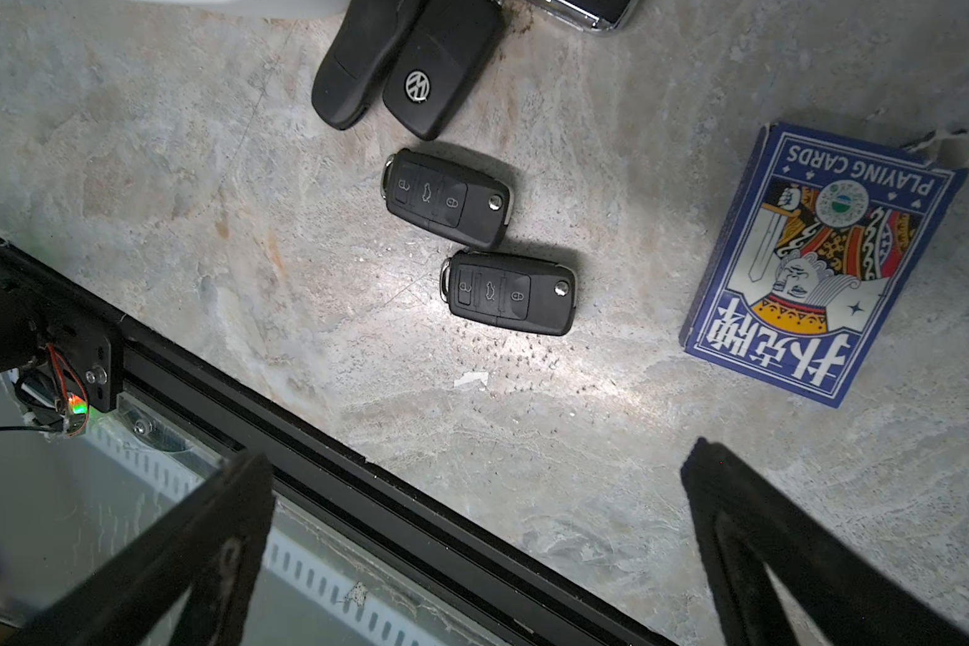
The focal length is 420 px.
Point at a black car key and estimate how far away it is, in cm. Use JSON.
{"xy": [452, 201], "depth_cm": 20.5}
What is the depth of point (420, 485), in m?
0.25
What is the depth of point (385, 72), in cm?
21.0
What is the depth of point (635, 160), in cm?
19.1
